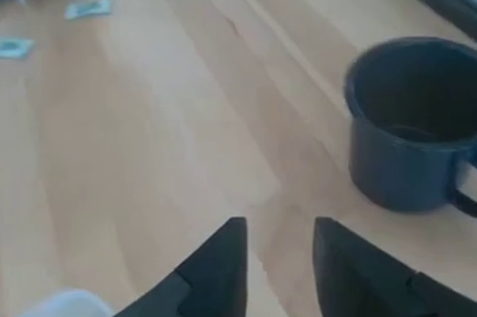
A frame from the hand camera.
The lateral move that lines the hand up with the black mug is 14 centimetres to the right.
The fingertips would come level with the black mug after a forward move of 23 centimetres.
